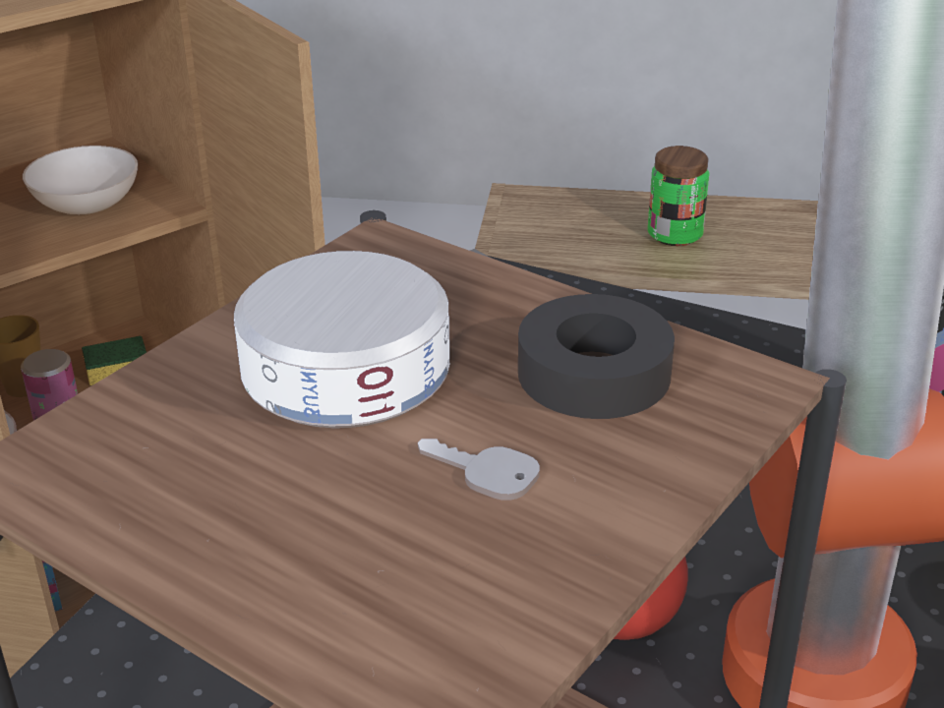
required jaw opening for the can - 3.2 inches
the roll of tape aperture needed - 2.4 inches
the key observed depth - 19.3 inches
